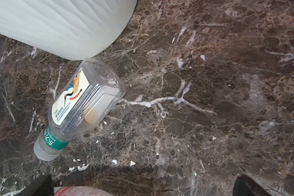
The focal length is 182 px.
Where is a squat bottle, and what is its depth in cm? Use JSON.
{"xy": [81, 104], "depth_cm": 22.4}
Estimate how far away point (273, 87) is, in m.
0.20
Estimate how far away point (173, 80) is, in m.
0.25
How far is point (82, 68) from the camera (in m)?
0.23
